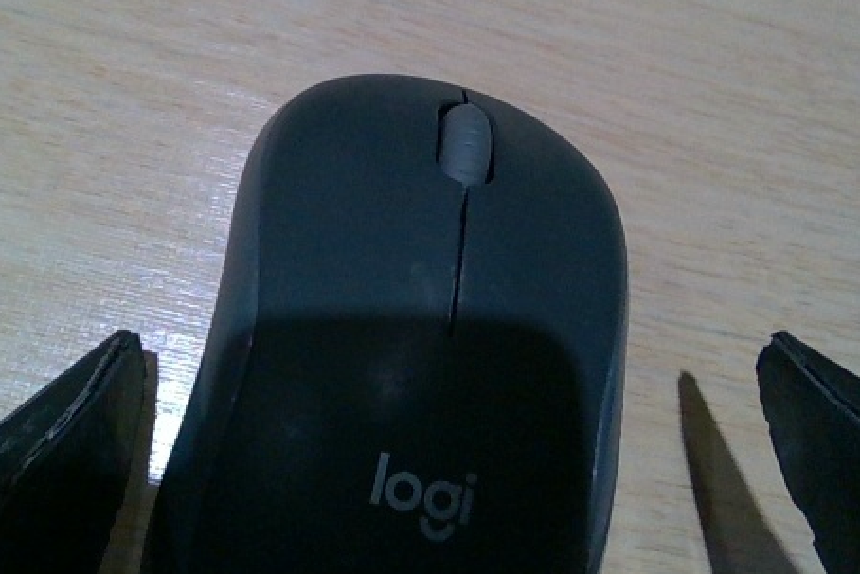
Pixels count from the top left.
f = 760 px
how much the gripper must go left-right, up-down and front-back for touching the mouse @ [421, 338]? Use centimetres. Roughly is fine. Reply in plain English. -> Should be 0 cm to the left, 1 cm up and 1 cm back.
